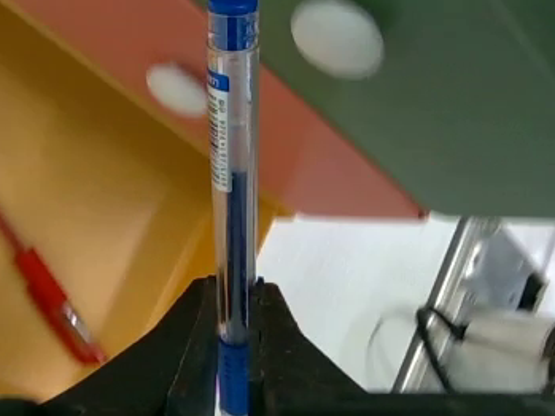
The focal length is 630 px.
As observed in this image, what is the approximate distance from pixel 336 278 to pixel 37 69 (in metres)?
0.22

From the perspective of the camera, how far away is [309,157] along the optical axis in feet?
0.71

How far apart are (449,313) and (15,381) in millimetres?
297

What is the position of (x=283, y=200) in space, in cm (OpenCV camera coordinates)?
(0.3, -0.3, 26.5)

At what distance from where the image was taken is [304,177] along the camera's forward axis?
0.23 metres

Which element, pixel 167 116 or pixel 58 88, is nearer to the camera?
pixel 167 116

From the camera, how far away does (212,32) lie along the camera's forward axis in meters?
0.10

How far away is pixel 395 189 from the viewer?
210 mm

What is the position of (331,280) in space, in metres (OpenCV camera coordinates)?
(0.034, 0.046, 0.396)

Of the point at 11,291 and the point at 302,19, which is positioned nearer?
the point at 302,19

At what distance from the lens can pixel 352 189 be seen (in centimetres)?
22.5

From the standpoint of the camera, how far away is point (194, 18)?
0.16 m

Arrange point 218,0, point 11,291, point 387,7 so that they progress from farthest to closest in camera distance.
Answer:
point 11,291, point 387,7, point 218,0

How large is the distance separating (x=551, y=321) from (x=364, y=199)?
10.07 inches

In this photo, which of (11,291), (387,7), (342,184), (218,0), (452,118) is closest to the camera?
(218,0)

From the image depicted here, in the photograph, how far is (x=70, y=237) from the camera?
28.8 cm

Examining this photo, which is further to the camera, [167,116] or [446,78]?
[167,116]

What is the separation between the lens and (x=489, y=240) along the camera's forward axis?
472 millimetres

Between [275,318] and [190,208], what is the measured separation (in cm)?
21.8

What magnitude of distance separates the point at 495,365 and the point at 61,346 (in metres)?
0.29

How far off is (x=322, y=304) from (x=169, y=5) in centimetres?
26.0

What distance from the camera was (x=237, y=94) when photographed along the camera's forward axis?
110mm

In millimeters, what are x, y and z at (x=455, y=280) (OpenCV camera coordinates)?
(131, 53, 460)
